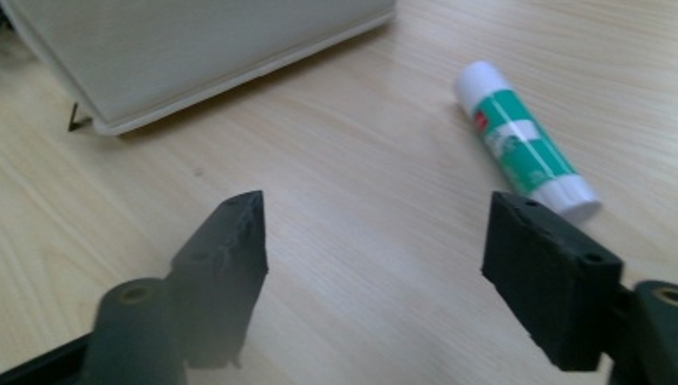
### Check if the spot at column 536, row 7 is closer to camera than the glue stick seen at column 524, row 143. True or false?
False.

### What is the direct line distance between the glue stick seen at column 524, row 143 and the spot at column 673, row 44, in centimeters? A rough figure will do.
Around 17 centimeters.

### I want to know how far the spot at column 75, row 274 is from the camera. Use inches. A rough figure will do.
Around 7 inches.

